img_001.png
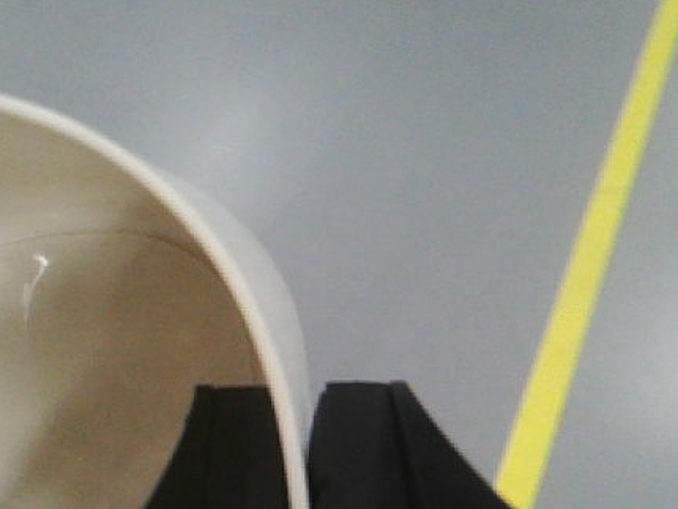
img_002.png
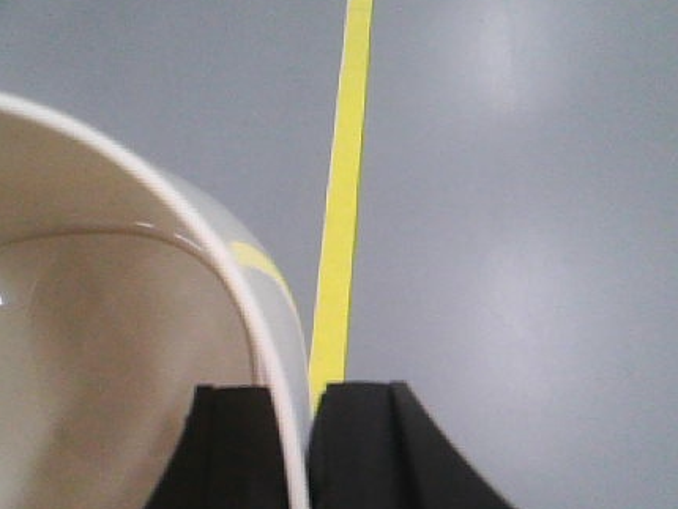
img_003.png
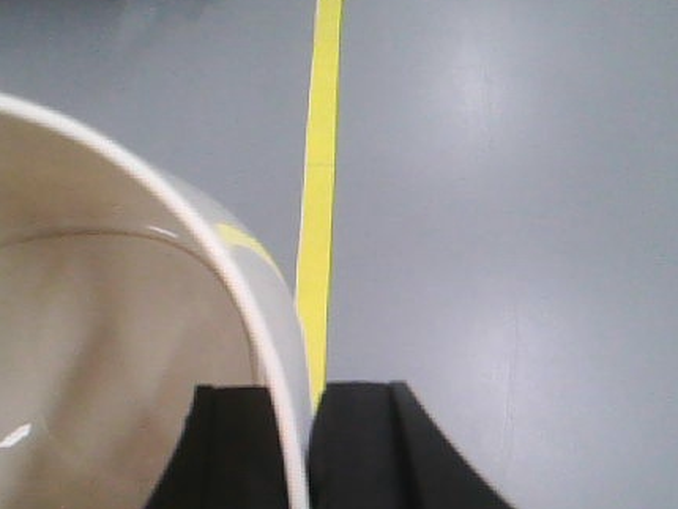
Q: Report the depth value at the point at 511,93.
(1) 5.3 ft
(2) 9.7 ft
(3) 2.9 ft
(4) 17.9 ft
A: (1) 5.3 ft
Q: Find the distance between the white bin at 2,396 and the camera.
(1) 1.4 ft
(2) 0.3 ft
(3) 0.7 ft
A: (3) 0.7 ft
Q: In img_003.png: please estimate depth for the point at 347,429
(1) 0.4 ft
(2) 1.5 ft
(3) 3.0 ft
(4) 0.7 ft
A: (1) 0.4 ft
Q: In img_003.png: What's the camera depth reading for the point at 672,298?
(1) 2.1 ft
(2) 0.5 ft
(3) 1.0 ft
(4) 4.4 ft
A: (4) 4.4 ft
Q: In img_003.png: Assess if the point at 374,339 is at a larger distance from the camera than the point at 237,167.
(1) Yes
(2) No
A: (2) No
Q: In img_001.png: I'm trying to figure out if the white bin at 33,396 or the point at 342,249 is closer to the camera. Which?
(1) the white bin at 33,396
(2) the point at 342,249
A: (1) the white bin at 33,396
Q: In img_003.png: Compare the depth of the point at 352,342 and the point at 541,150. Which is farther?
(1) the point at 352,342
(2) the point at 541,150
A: (2) the point at 541,150
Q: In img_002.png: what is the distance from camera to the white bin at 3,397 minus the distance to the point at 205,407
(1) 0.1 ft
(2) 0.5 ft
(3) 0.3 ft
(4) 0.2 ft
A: (3) 0.3 ft
